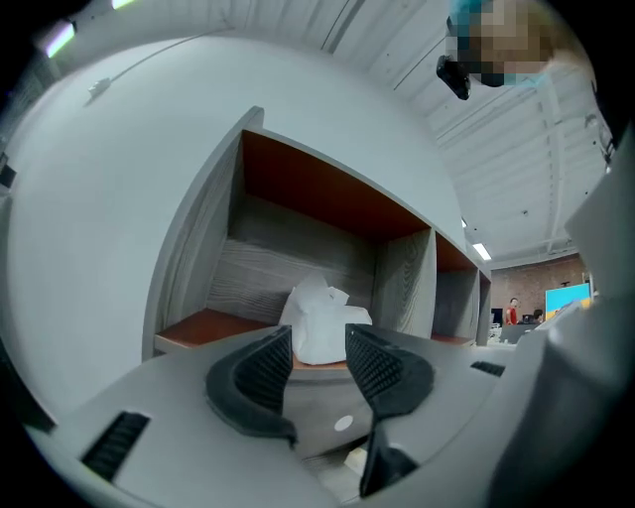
Of the spot at pixel (371,237) and the spot at pixel (333,192), the one sitting further away is the spot at pixel (371,237).
From the viewpoint of this photo, the spot at pixel (426,274) is 20.4 centimeters away.
The 3D distance between the spot at pixel (333,192) and the spot at pixel (426,274) comes to 18.7 centimeters.
From the camera's viewpoint, the farther of the spot at pixel (248,258) and the spot at pixel (353,125) is the spot at pixel (353,125).
